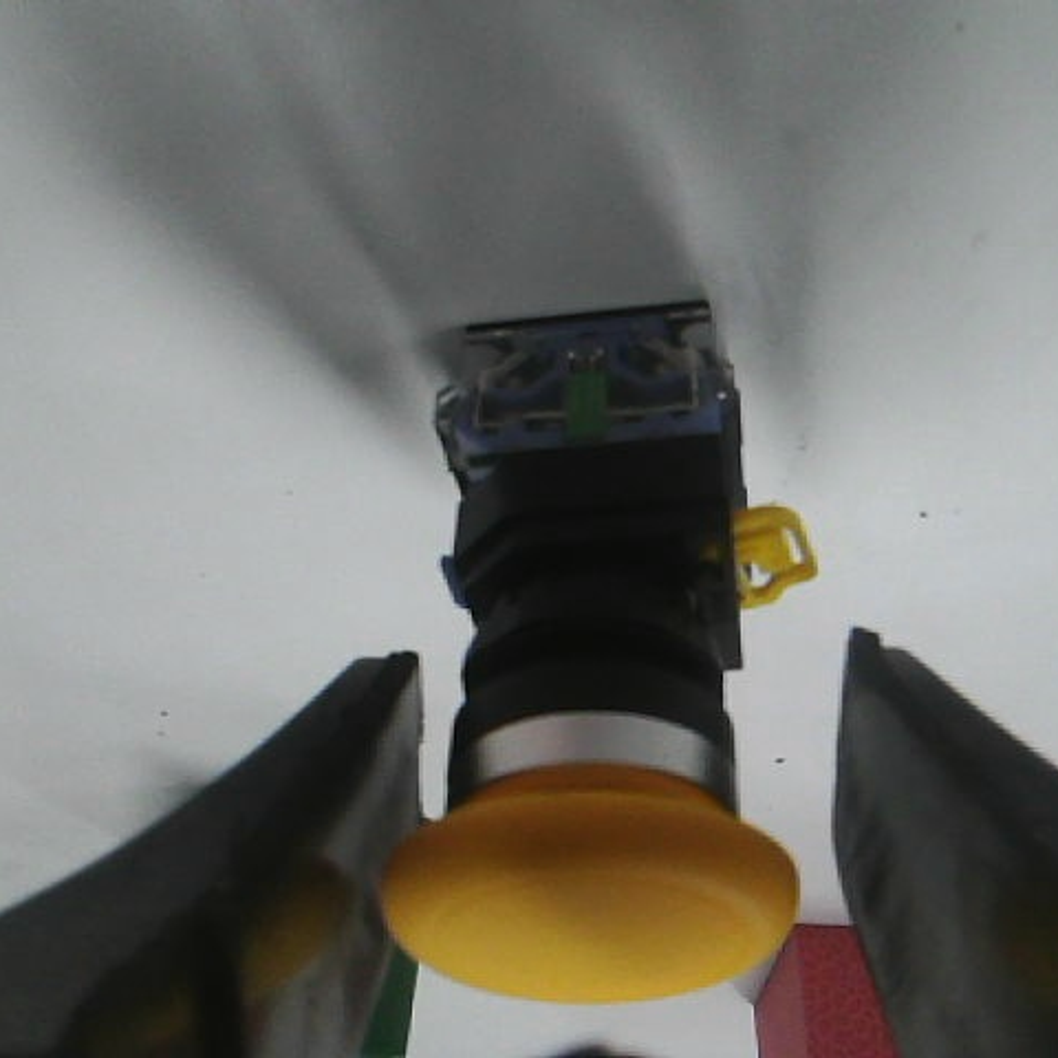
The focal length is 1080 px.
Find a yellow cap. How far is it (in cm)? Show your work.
Pixel: (587, 882)
Edge pixels: (384, 883), (796, 883)
Size in pixels = 796 - 384 = 412 px
Physical size ≈ 3.5 cm
Distance = focal length * physical size / size in pixels = 1080 * 3.5 / 412 = 9.2 cm
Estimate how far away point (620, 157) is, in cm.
11.9
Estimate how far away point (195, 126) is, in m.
0.119
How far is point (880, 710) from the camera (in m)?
0.104
